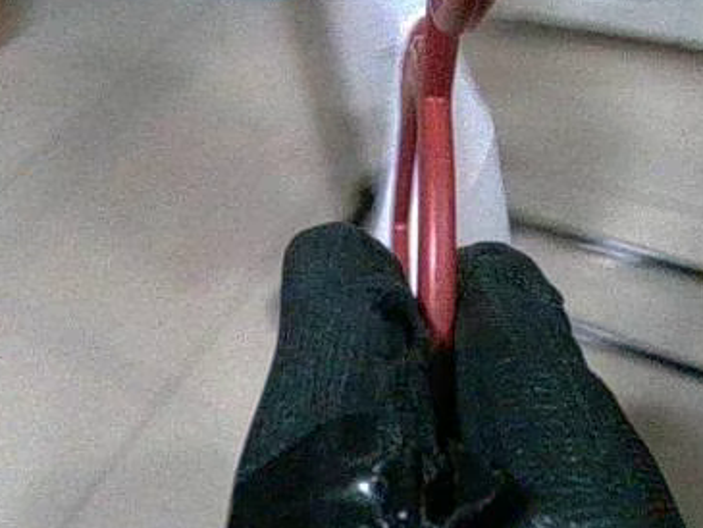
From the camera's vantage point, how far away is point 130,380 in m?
1.003

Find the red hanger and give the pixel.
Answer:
[447, 110]

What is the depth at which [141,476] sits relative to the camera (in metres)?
0.928

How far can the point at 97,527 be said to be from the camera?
35.62 inches

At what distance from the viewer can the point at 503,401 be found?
0.229ft

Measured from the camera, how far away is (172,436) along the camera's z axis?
949 mm

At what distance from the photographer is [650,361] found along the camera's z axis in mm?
906

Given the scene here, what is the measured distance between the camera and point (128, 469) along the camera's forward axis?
3.070ft

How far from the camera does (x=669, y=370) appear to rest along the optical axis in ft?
2.944
